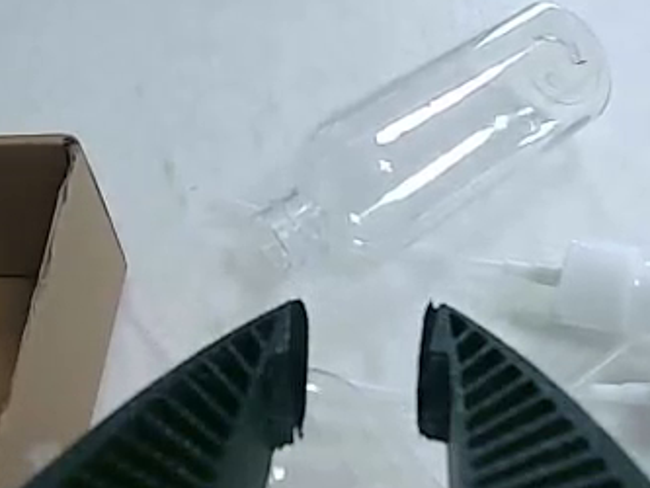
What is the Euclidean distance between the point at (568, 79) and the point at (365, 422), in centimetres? around 16.4 cm
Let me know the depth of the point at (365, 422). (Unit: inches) around 10.9 in
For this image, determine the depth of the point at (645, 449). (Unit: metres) around 0.257 m
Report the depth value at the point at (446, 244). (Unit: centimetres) around 30.6 cm
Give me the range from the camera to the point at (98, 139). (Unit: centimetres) around 35.9 cm
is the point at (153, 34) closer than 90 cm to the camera yes
